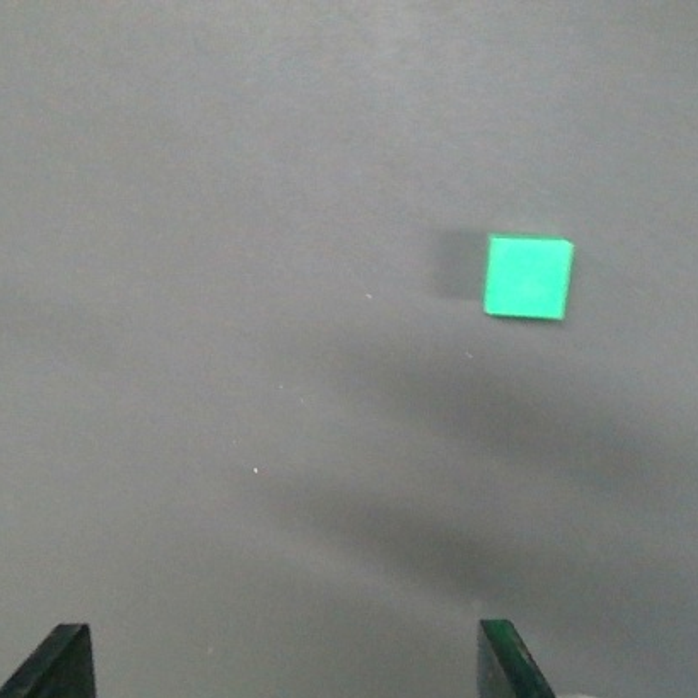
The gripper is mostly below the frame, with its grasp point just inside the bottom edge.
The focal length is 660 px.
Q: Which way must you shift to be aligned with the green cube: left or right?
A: Right.
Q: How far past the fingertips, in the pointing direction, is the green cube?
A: 15.3 centimetres.
